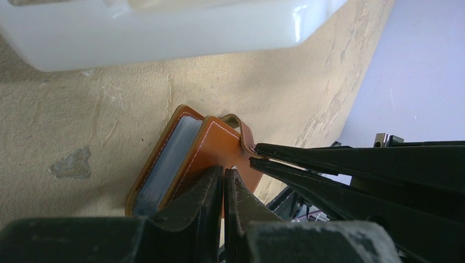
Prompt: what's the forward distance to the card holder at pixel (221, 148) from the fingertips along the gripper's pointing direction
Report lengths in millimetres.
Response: 11 millimetres

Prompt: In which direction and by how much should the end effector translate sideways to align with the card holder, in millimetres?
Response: left: 1 millimetre

